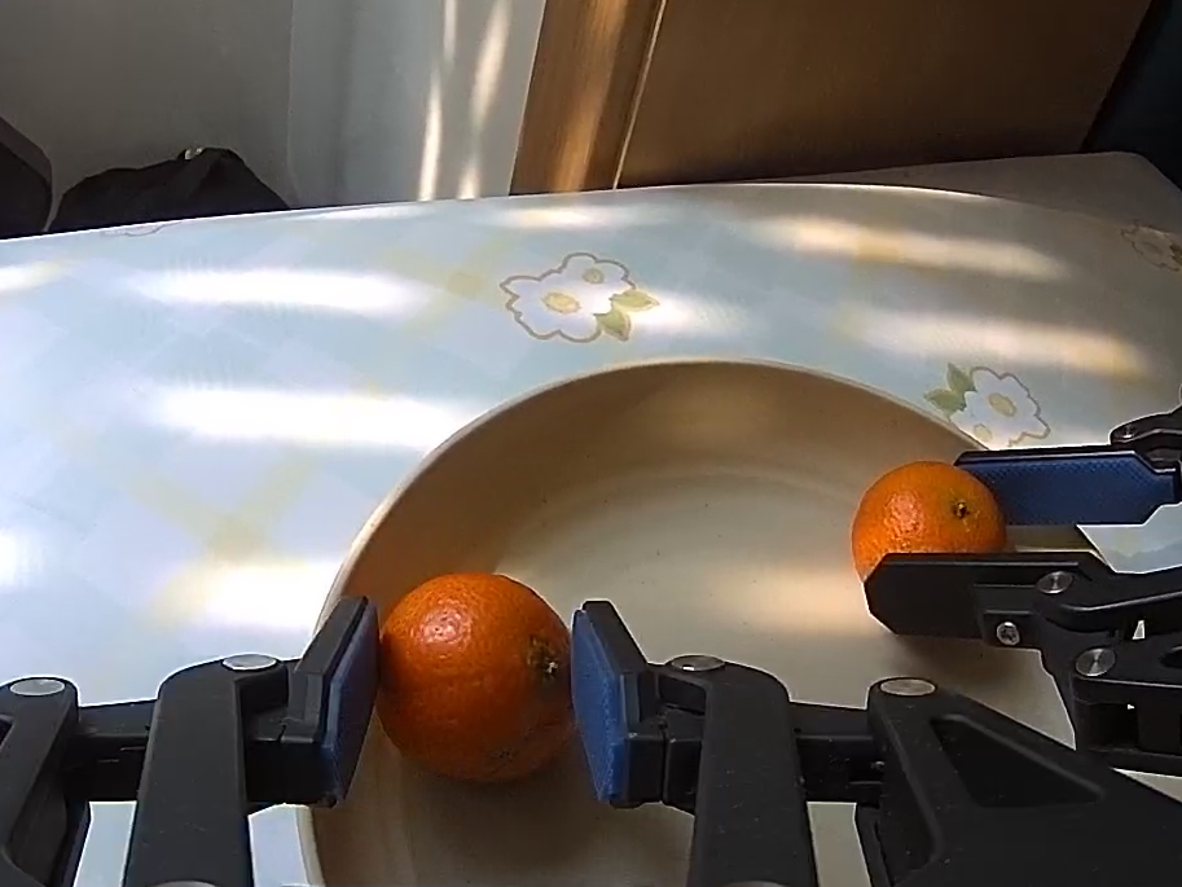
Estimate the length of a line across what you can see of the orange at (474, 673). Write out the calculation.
Physical span ~ 3.5 cm
Opposite edges: (474, 572), (474, 782)
Span in the image = 782 - 572 = 210 px
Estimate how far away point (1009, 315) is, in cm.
31.2
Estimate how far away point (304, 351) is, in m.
0.256
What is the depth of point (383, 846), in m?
0.157
